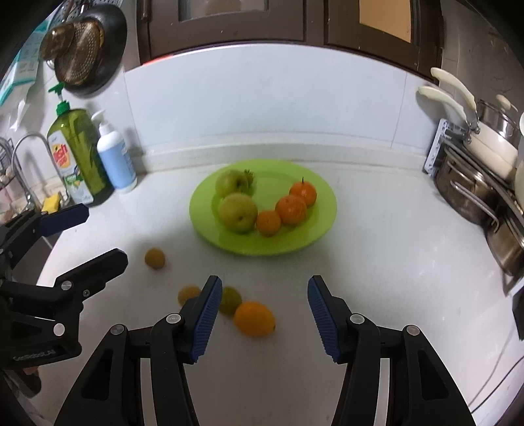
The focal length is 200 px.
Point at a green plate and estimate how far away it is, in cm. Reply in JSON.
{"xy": [275, 176], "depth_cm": 36.1}
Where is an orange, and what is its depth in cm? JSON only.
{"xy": [253, 318], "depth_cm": 16.9}
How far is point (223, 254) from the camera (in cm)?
25.4
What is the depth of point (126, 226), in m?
0.290
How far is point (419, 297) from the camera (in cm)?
19.5
